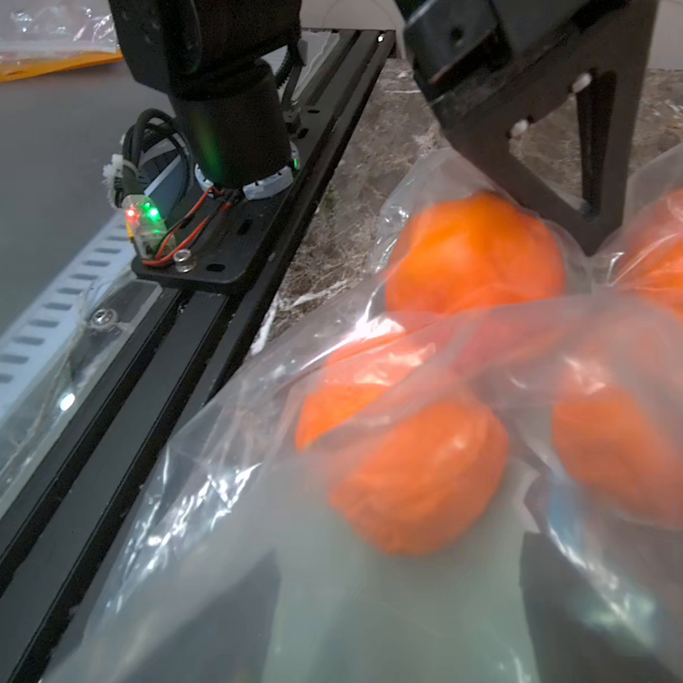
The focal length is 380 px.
Distance, please: fingertips to the orange at pixel 477,254.

~94 millimetres.

